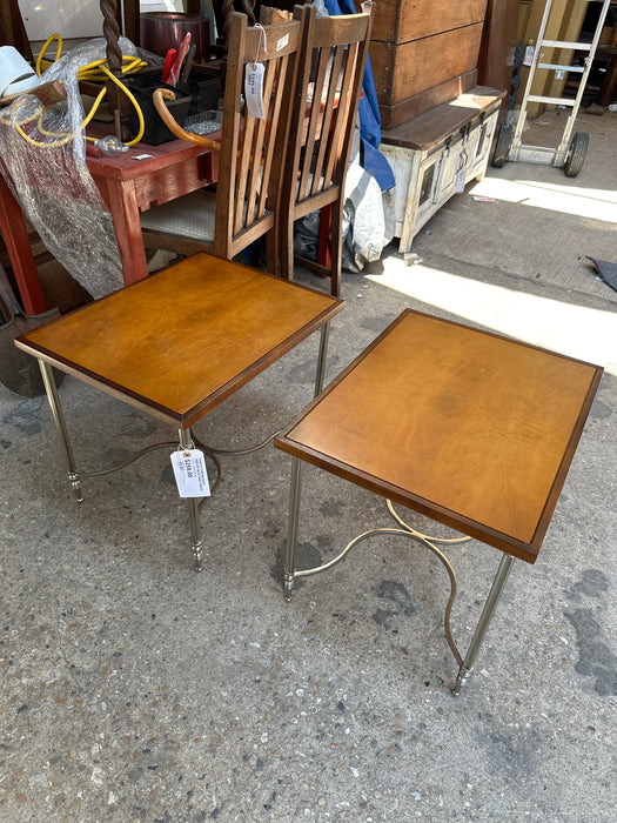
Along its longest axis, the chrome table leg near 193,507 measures 0.3 m.
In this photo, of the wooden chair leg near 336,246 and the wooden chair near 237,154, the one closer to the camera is the wooden chair.
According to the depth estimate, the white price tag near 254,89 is 2.0 m from the camera.
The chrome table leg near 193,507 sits 1.9 m from the camera.
